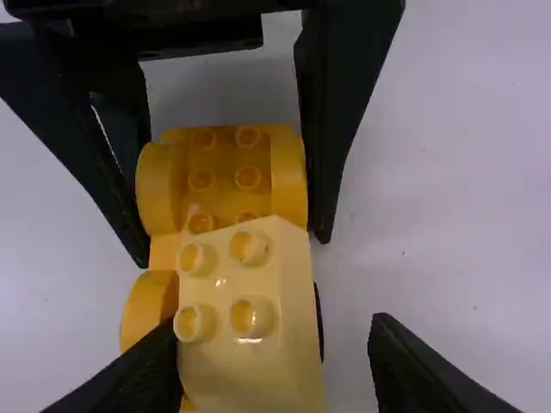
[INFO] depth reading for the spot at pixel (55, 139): 8.6 cm
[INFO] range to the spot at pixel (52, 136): 8.6 cm
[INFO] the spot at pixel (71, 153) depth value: 8.9 cm
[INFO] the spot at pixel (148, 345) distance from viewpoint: 7.4 cm
